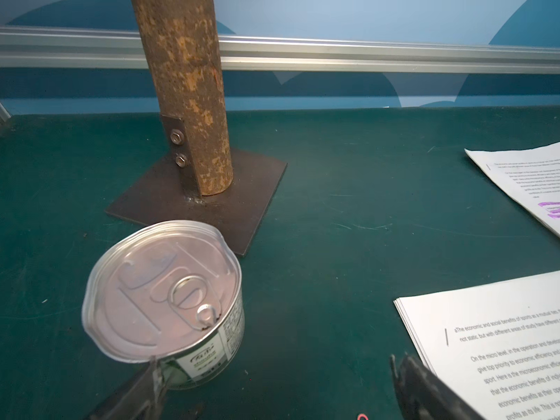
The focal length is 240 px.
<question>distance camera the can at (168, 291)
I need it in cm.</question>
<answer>Approximately 11.5 centimeters.</answer>
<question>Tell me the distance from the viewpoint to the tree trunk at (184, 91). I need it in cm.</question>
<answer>Approximately 17.9 centimeters.</answer>
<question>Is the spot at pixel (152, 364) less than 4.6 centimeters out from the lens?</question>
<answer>No.</answer>
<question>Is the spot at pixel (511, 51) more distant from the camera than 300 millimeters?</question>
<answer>Yes.</answer>
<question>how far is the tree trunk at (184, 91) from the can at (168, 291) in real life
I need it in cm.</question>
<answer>Approximately 13.5 centimeters.</answer>
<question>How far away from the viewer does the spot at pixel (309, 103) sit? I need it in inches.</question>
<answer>Approximately 16.2 inches.</answer>
